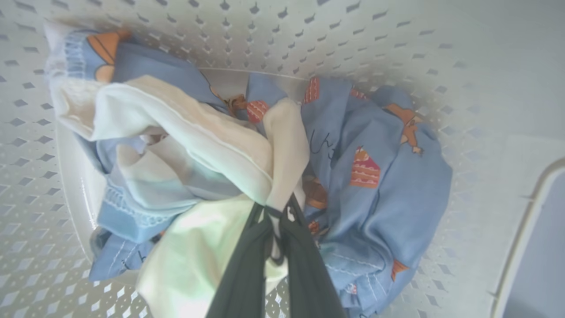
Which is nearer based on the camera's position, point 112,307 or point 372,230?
point 372,230

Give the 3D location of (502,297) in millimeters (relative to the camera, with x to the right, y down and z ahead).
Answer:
(113, 74, 104)

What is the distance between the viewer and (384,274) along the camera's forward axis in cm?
10.7

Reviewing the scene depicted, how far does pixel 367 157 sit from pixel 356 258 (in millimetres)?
52

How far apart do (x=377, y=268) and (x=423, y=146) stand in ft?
0.237

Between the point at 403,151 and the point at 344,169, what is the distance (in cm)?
3.4

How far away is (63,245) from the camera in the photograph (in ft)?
0.580

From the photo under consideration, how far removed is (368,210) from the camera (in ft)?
0.361

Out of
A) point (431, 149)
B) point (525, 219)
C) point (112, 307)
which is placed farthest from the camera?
point (112, 307)

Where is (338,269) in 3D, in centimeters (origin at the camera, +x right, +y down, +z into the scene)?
(2.8, 5.8, 10.8)

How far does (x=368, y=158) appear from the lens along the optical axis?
0.119 m

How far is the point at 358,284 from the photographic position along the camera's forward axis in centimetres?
10.8

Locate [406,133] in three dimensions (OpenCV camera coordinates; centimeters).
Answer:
(7.4, -1.2, 13.0)

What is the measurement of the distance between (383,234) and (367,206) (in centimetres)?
1.5

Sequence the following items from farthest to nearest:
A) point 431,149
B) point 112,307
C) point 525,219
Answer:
point 112,307, point 431,149, point 525,219

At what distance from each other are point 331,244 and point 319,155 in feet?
0.173

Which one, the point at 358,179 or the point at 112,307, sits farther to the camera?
the point at 112,307

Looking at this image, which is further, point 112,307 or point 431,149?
point 112,307

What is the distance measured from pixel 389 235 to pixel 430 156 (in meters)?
0.052

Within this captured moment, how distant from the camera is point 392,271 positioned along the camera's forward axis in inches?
4.24

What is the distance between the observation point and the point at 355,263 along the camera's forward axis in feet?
0.354

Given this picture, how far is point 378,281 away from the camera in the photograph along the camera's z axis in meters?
0.108

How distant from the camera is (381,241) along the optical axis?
0.106m
